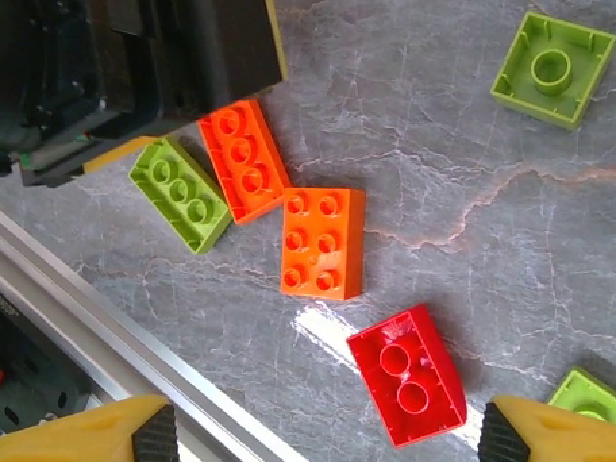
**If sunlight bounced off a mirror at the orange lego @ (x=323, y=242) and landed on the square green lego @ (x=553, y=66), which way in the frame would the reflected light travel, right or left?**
Right

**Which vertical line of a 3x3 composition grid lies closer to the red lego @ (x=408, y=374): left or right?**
Right

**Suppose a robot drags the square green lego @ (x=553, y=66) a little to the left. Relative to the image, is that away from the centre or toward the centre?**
Toward the centre

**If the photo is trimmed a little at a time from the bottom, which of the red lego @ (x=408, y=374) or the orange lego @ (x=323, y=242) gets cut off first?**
The red lego

